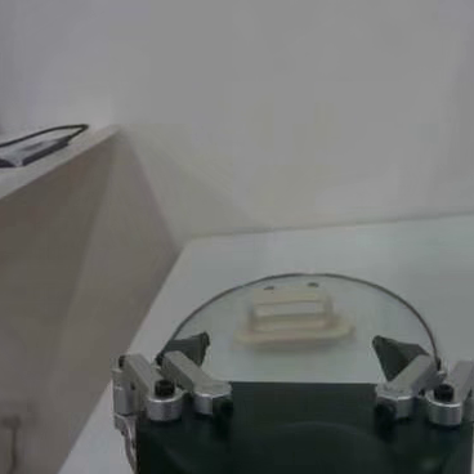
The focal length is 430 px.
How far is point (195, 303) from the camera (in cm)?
53.6
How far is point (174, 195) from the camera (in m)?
0.69
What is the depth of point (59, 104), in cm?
64.4
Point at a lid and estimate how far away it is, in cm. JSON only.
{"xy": [293, 326], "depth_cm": 41.2}
